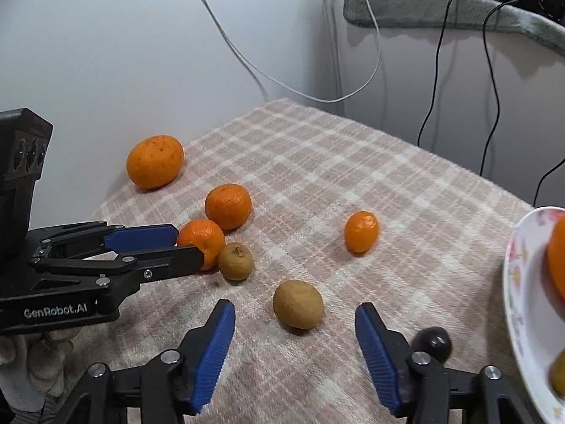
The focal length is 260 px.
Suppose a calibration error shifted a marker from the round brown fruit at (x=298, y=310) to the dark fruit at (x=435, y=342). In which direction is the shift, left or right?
right
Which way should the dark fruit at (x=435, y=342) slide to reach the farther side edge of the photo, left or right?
left
